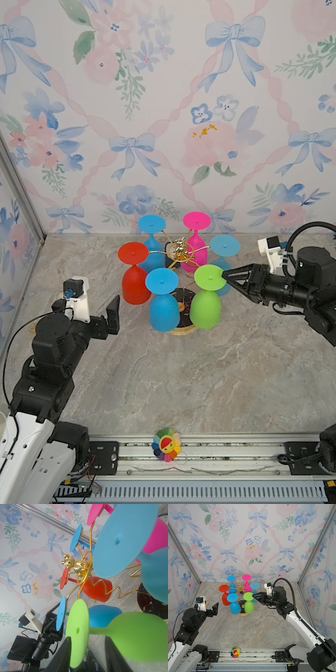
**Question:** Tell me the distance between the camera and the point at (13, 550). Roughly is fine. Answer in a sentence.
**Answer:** The camera is separated from the point at (13, 550) by 61 cm.

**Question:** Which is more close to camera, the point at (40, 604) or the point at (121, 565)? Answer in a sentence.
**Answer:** In the depth comparison of the point at (40, 604) and the point at (121, 565), the closer one is the point at (121, 565).

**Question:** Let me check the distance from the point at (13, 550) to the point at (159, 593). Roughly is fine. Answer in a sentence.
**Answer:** The 3D distance between the point at (13, 550) and the point at (159, 593) comes to 76 cm.

